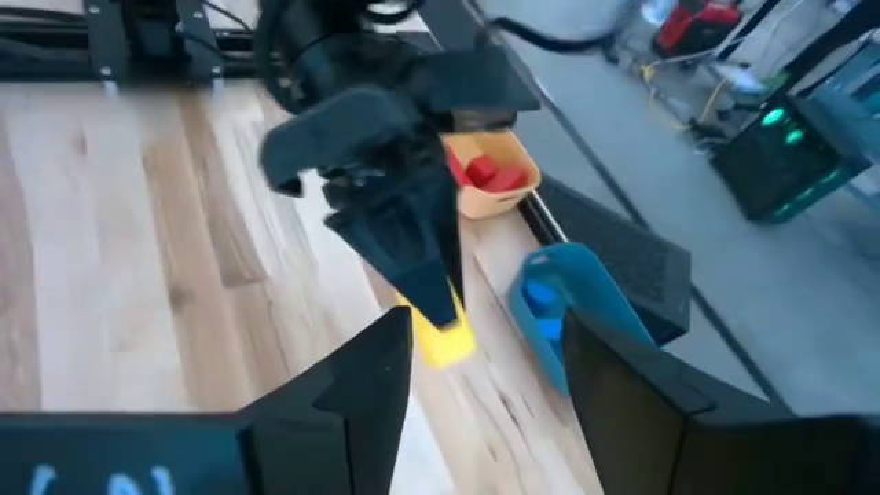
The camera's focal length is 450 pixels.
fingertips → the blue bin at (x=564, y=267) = 41.7 centimetres.
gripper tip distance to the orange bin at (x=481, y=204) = 41.2 centimetres.
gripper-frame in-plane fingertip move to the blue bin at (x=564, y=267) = 12.2 centimetres right; 14.0 centimetres down.
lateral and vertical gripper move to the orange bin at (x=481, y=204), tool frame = 2.8 centimetres right; 7.4 centimetres down.
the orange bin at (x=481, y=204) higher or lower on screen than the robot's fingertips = Higher.
